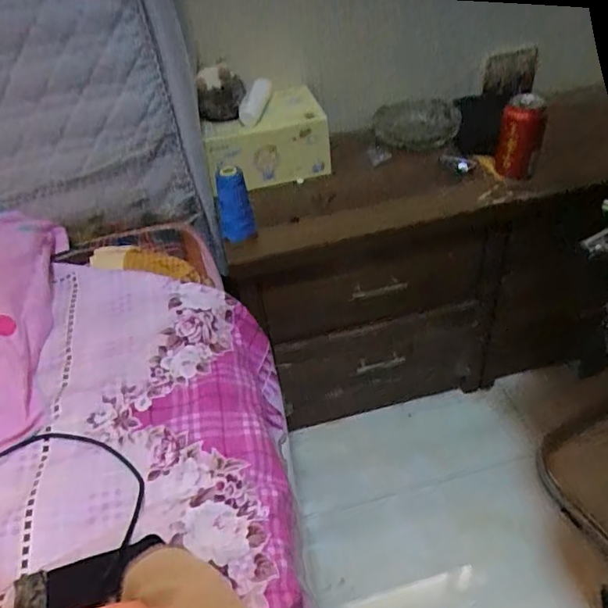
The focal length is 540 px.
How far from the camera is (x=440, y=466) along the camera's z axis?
3.309 feet

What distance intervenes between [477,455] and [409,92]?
0.723 meters

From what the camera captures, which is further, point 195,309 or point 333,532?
point 333,532

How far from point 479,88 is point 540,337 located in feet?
1.626

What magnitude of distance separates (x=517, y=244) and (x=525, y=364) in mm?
367

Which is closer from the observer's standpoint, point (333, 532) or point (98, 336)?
point (98, 336)

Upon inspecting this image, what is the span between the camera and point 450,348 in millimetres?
1015

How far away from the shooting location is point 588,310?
1.044 metres

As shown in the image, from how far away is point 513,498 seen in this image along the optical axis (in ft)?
3.129

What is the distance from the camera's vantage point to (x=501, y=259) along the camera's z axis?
2.880 ft

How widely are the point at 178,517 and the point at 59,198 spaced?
54.5 centimetres

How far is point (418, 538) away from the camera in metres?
0.965

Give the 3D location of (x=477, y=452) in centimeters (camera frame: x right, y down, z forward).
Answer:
(32.3, 27.8, 100.6)

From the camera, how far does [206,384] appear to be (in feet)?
2.107

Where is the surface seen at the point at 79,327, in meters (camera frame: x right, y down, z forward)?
(-0.295, 0.031, 0.707)

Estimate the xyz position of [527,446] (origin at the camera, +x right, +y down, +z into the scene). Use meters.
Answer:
(0.409, 0.261, 0.987)

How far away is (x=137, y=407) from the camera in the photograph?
610mm

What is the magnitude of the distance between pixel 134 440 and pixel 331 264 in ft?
1.258

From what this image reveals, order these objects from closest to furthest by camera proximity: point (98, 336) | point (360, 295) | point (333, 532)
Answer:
point (98, 336), point (360, 295), point (333, 532)

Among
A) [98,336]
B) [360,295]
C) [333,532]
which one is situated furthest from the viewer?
[333,532]

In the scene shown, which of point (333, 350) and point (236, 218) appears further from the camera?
point (333, 350)

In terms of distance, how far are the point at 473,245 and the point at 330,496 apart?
0.537 metres

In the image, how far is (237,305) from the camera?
74.4 cm
